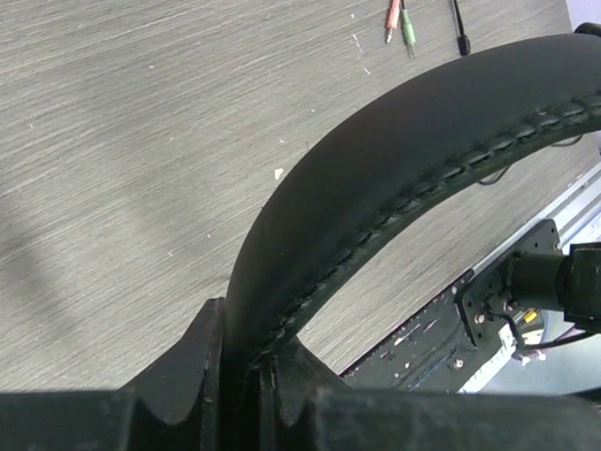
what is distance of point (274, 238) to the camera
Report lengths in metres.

~0.089 metres

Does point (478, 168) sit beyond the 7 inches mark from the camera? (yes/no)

no

